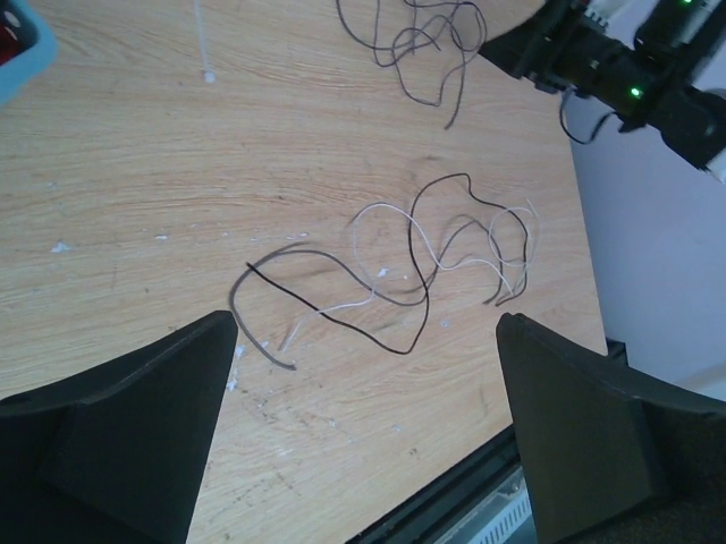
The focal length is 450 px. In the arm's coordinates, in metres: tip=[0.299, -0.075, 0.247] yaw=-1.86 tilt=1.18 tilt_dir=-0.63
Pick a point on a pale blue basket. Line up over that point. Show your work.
Pale blue basket: at (36, 36)
Where the gripper would land: (154, 342)
Error right in the image ≈ -0.094 m
Error up in the image ≈ 0.166 m
Image right, in the arm's axes = (cos(yaw), sin(yaw)) = (cos(-1.86), sin(-1.86)) = (-0.285, -0.958)
Image up, in the arm's axes = (-sin(yaw), cos(yaw)) = (0.958, -0.285)
Move = error right × image right + error up × image up = -0.094 × (-0.285, -0.958) + 0.166 × (0.958, -0.285) = (0.186, 0.043) m
Target = tip + move = (0.299, -0.075) + (0.186, 0.043) = (0.485, -0.032) m
Distance to move = √(0.186² + 0.043²) = 0.191 m
Already lined up (within 0.02 m)? 0.191 ≥ 0.02, so no
